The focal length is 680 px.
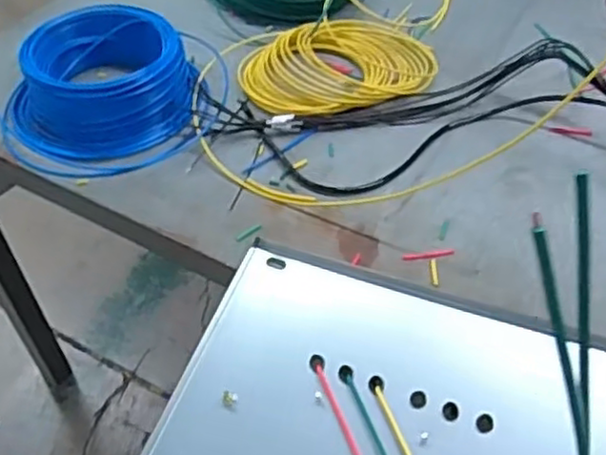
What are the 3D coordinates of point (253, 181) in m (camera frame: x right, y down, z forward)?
(-0.050, -0.047, 0.681)

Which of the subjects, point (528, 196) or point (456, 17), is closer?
point (528, 196)

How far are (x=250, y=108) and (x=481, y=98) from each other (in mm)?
258

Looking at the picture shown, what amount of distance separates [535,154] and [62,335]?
96.1 cm

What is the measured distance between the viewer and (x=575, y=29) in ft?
2.794

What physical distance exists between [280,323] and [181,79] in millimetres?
326

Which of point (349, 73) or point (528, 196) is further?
point (349, 73)

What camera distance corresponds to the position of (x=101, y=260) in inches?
56.31

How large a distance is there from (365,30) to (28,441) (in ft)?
2.892

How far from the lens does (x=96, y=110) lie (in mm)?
720

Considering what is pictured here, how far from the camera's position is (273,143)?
718 mm

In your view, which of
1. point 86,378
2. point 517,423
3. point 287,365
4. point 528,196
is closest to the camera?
point 517,423

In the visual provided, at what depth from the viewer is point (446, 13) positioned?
903 mm

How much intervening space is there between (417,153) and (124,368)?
778 mm

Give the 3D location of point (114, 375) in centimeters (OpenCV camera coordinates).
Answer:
(-34.5, 26.9, 124.4)

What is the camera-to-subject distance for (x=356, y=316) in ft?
1.870

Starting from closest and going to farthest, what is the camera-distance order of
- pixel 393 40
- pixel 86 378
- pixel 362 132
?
pixel 362 132 → pixel 393 40 → pixel 86 378

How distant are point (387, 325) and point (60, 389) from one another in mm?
849

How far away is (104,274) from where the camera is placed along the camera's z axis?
141.2cm

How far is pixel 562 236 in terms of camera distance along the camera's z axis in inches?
24.31

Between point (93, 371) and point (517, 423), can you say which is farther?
point (93, 371)

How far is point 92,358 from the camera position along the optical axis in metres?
1.273

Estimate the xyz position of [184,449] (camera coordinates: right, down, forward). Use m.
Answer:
(-0.092, 0.171, 0.529)
